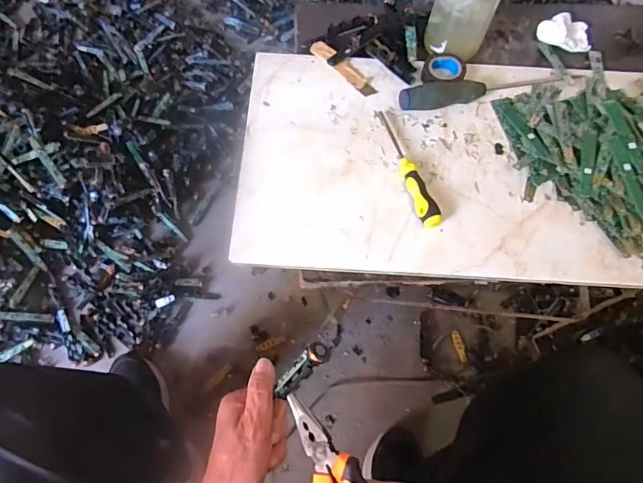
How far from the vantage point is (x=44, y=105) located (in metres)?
0.865

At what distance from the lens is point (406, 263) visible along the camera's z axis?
18.40 inches

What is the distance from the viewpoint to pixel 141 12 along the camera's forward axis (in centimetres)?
112.1

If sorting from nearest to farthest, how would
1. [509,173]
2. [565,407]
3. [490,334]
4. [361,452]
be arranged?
[565,407], [509,173], [361,452], [490,334]

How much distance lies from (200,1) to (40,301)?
0.854m

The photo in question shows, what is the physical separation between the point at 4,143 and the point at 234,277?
0.481 m

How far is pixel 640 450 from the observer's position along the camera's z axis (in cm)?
40.6

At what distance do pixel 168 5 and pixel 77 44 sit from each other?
0.251m

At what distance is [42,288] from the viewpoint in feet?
2.754

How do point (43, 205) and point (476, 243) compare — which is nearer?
point (476, 243)

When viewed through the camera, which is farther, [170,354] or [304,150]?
[170,354]

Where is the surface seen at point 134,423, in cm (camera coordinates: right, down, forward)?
(-31.3, 30.3, 72.8)

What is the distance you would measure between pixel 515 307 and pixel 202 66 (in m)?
0.884

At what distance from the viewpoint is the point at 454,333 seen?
0.876 meters

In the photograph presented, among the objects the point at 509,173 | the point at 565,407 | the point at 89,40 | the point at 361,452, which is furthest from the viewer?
the point at 89,40

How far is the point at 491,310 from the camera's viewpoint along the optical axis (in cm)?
88.9

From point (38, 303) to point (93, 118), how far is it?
395 mm

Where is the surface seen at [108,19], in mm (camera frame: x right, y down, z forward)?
(-537, -558, 1101)

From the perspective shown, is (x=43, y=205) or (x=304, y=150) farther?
(x=43, y=205)

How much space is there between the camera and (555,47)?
0.605 metres

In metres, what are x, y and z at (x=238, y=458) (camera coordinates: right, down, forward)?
(-0.063, 0.165, 0.333)

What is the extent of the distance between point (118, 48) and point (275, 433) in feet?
3.389

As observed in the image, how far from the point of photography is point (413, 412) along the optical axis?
0.812 metres
